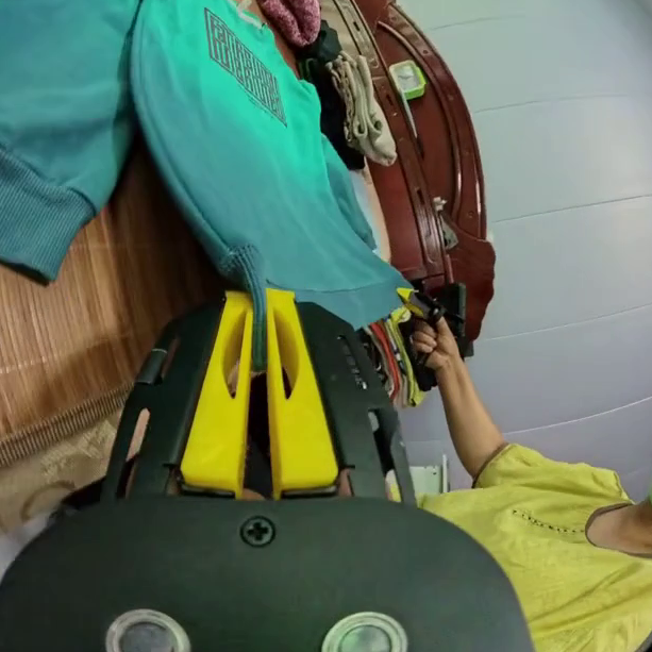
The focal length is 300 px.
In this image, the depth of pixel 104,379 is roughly 0.16 metres.
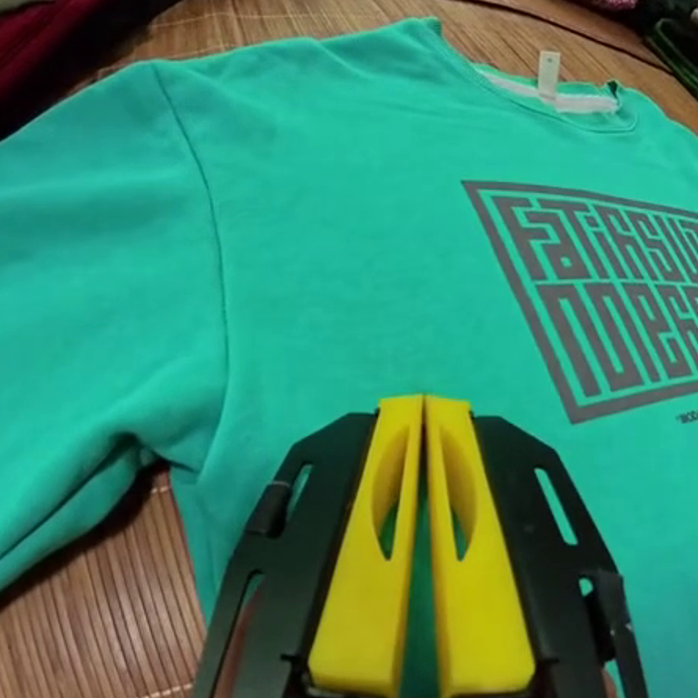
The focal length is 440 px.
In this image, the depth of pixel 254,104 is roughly 0.24 metres.
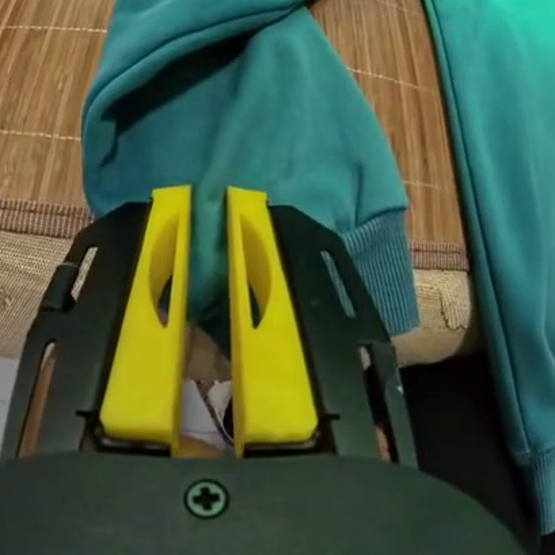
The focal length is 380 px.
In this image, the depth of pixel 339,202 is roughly 0.18 metres.
